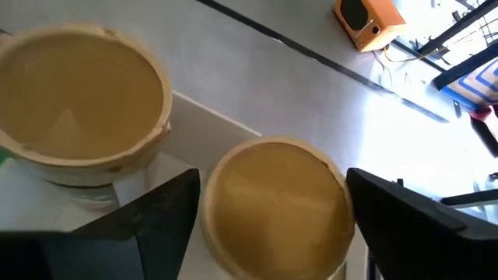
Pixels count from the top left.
### Next target the tan lid near (278, 221): what gripper-frame move gets the fingertips there (m)? Number only. Use signs: + is right and up and forward.
0.002, -0.011, -0.014

